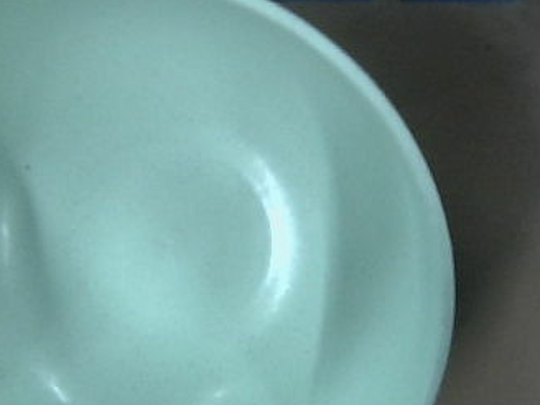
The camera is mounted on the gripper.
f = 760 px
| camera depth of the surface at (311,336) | 19.7 cm |
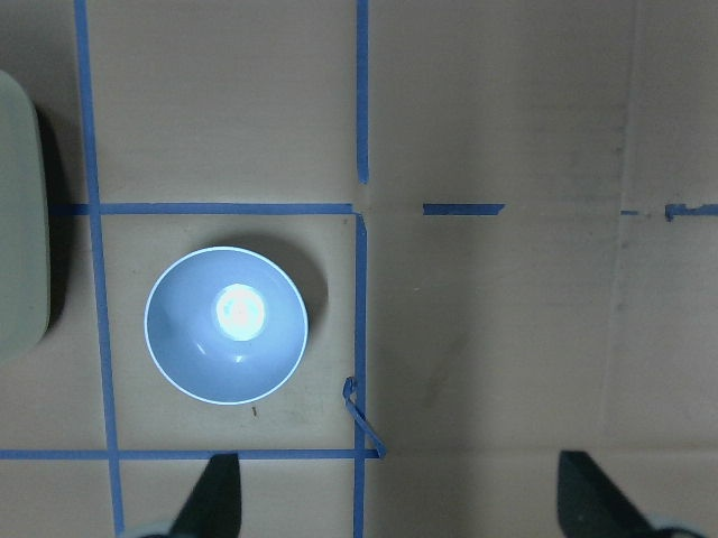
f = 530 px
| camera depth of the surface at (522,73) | 43.4 cm |
